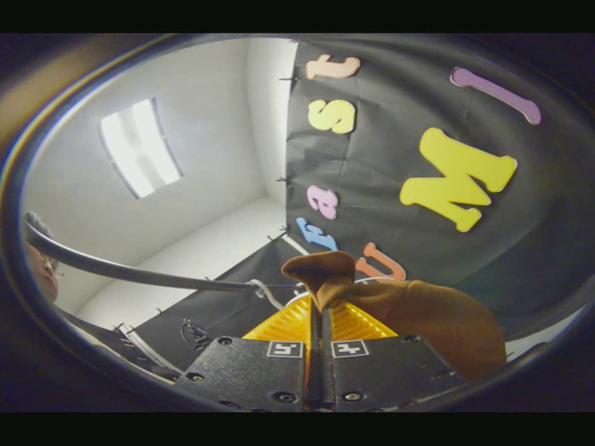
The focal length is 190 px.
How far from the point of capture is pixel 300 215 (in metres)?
1.25

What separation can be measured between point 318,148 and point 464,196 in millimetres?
637

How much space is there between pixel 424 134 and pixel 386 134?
0.449ft

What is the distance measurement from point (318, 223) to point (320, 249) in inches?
11.54

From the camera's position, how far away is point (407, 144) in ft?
1.49

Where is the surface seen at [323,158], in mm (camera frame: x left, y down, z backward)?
(-109, -336, -800)

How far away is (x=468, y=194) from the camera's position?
14.36 inches

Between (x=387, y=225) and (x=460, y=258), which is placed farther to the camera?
(x=387, y=225)

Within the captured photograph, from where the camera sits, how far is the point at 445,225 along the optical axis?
49.3cm

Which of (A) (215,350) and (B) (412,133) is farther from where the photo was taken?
(B) (412,133)

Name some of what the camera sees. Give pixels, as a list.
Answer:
- brown garment (415, 310)
- rail (136, 272)
- ceiling light (139, 147)

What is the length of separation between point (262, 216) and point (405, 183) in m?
1.64

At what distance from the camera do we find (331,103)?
1.865ft

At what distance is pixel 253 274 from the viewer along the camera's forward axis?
145.3cm

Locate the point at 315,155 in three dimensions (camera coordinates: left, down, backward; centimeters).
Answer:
(-7.5, -36.4, -82.7)

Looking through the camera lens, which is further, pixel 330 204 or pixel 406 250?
pixel 330 204

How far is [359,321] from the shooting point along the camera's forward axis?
9.1 cm

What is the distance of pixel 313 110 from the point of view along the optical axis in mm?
657
